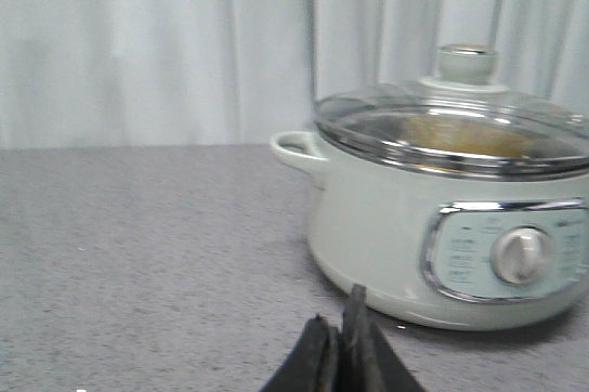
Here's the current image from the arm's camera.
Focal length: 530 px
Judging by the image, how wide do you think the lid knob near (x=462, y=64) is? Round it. Approximately 4 centimeters
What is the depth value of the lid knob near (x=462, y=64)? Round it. Approximately 41 centimeters
